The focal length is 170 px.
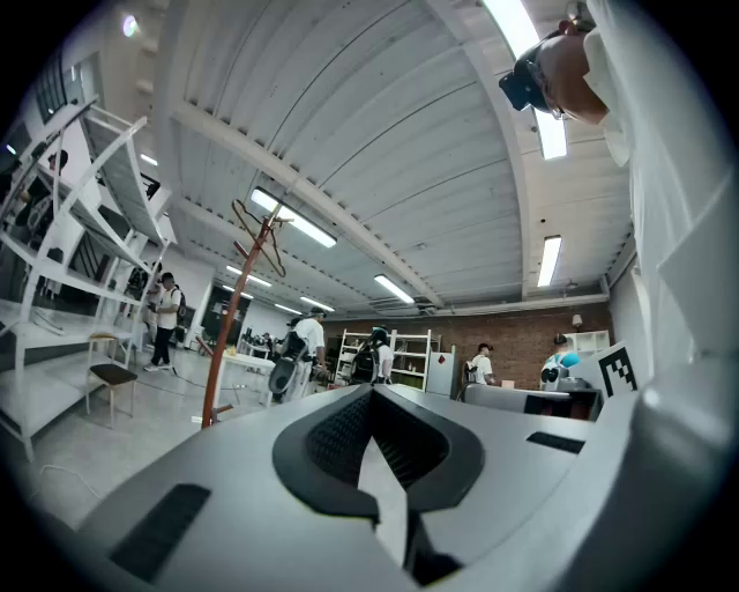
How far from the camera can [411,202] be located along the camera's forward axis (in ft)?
6.326

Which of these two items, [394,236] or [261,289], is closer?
[394,236]

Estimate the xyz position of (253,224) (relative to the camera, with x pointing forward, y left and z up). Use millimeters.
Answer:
(2731, 2172, 1346)

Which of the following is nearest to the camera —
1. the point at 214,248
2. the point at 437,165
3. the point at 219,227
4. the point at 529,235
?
the point at 437,165

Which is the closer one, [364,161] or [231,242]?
[364,161]

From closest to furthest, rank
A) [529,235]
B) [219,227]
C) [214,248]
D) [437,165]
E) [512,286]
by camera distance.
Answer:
[437,165] < [529,235] < [219,227] < [512,286] < [214,248]

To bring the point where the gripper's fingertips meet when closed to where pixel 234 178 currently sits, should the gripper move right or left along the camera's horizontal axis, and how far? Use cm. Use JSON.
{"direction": "left", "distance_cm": 186.9}

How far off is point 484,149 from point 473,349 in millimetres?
3802

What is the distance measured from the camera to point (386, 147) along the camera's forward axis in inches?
52.61

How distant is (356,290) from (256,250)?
4.348 metres

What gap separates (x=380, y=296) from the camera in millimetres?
5089

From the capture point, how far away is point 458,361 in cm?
371.1

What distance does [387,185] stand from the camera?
175.5cm

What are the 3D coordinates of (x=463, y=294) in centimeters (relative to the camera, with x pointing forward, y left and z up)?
(387.3, -220.4, 8.1)

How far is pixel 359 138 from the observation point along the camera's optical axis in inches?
50.44

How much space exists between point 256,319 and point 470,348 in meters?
6.338

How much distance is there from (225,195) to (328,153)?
194.9cm

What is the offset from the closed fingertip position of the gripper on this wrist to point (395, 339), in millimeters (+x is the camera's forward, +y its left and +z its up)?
(4416, -639, -1055)

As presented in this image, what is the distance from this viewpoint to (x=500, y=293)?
135.90 inches

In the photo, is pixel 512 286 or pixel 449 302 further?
pixel 449 302

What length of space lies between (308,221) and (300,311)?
4410 millimetres

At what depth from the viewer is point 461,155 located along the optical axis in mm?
1243

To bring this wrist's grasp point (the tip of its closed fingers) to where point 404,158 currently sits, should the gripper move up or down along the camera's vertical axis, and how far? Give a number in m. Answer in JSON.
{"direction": "up", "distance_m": 1.403}

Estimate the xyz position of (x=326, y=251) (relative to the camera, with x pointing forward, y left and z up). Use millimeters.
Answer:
(3285, 876, 903)

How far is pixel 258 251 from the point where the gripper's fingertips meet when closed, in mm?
760

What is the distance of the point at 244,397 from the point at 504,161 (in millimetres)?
4829

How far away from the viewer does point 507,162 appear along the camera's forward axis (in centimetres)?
114.1
